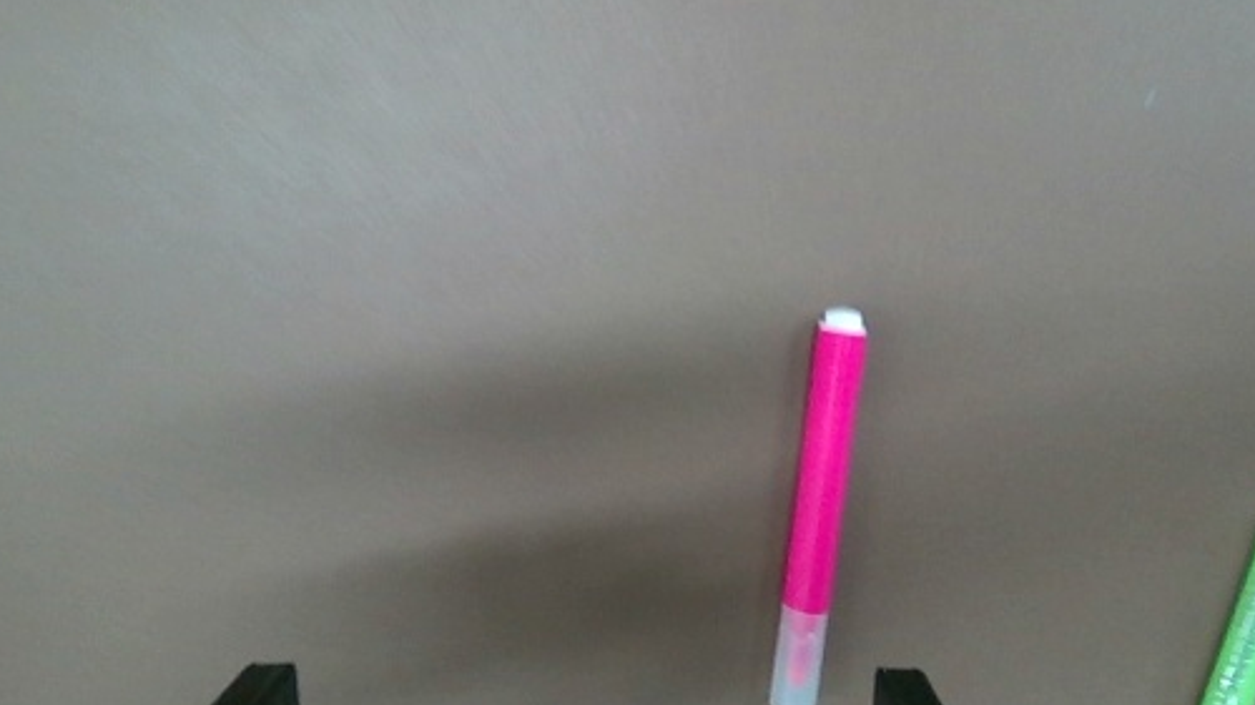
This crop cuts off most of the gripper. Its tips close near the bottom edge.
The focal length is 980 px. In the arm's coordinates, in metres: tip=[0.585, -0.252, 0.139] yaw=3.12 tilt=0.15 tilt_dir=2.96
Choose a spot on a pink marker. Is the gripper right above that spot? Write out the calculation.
Pink marker: at (839, 334)
Going straight down, the gripper lands at: (550, 478)
Offset right in the image ≈ 0.087 m
Offset up in the image ≈ 0.042 m
Image right, in the arm's axes = (cos(yaw), sin(yaw)) = (cos(3.12), sin(3.12)) = (-1.000, 0.022)
Image up, in the arm's axes = (-sin(yaw), cos(yaw)) = (-0.022, -1.000)
Move = offset right × image right + offset up × image up = 0.087 × (-1.000, 0.022) + 0.042 × (-0.022, -1.000) = (-0.088, -0.040) m
New position = tip + move = (0.585, -0.252) + (-0.088, -0.040) = (0.497, -0.292) m
Distance to move = √((-0.088)² + (-0.040)²) = 0.097 m
Lined up (within 0.02 m)? 0.097 ≥ 0.02, so no
